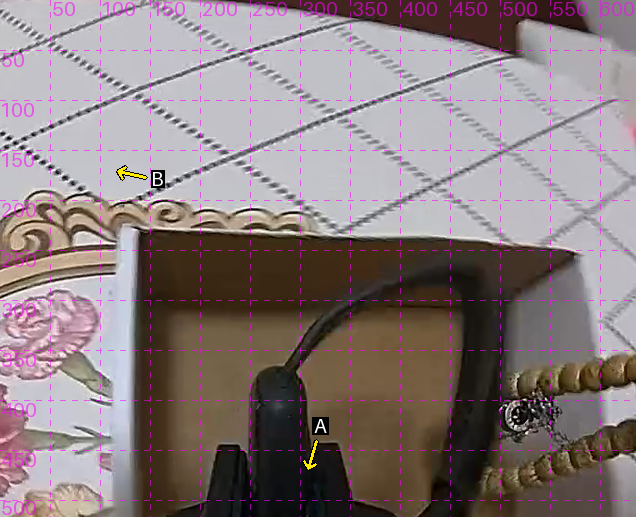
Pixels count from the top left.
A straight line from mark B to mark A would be 186 millimeters long.
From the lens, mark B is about 252 millimeters away.
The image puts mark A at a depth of 111 millimeters.
